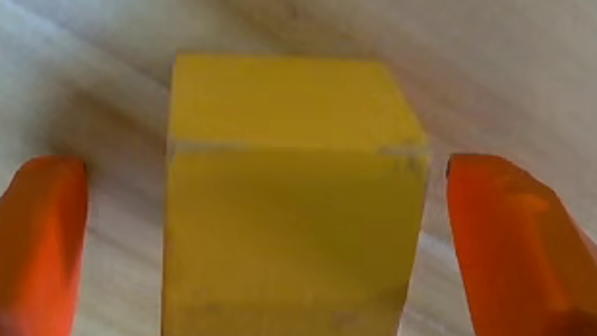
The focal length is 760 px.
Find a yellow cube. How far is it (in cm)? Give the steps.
Pixel: (297, 154)
Endpoints: (168, 204), (421, 215)
Size in pixels = √((421 − 168)² + (215 − 204)²) = 253 px
True size ≈ 3.9 cm
Depth = focal length × true size ÷ size in pixels = 760 × 3.9 ÷ 253 = 11.7 cm
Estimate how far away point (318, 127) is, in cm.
11.7
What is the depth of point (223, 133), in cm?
11.4
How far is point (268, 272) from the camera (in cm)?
11.9
